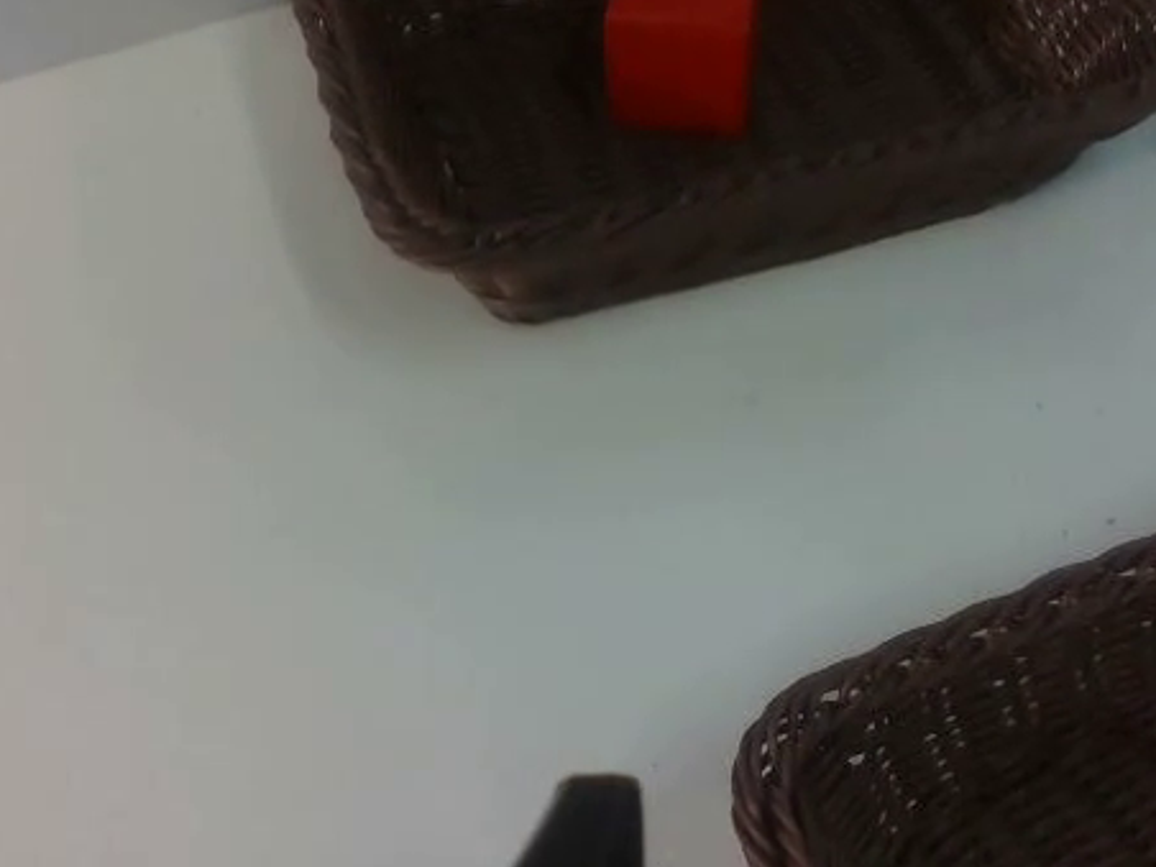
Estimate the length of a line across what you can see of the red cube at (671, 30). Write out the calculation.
Real span ≈ 5.0 cm
Endpoints: (604, 25), (750, 36)
Apparent span = sqrt((750 - 604)^2 + (36 - 25)^2) = 146 px
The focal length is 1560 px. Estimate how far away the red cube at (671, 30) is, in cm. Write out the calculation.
Depth = focal length * real span / apparent span = 1560 * 5.0 / 146 = 53.4 cm
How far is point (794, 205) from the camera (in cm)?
51.6
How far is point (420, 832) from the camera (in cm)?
44.9
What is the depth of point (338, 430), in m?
0.53
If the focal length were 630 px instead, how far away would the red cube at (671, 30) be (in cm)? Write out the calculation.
Depth = focal length * real span / apparent span = 630 * 5.0 / 146 = 21.6 cm
